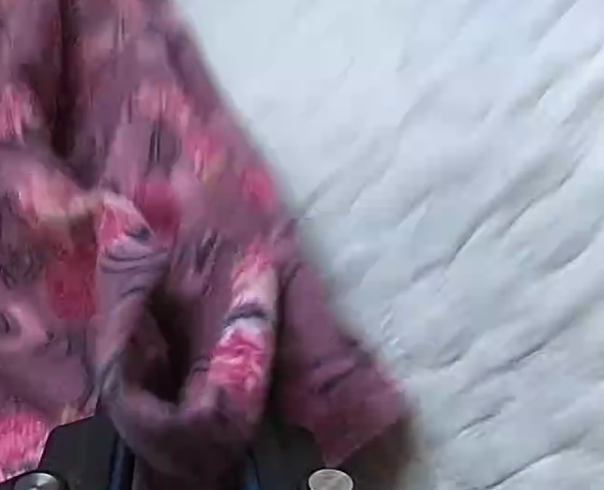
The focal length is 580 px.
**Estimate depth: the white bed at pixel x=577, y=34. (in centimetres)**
Approximately 14.0cm

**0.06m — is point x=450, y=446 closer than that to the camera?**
No

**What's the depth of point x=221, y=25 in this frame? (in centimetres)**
Approximately 22.0cm

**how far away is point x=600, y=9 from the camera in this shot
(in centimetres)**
Approximately 13.7cm

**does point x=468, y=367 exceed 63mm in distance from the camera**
Yes

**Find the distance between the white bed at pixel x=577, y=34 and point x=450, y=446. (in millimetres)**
Approximately 113mm

